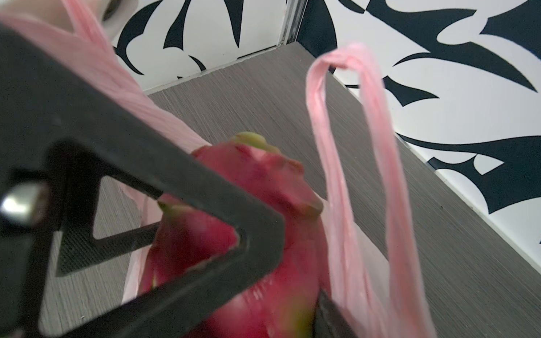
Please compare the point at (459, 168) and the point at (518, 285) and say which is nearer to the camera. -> the point at (518, 285)
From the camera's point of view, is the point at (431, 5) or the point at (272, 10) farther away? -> the point at (272, 10)
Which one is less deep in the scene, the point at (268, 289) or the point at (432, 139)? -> the point at (268, 289)
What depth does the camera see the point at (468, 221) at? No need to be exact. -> around 0.44 m
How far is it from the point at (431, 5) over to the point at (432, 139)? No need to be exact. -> around 0.21 m
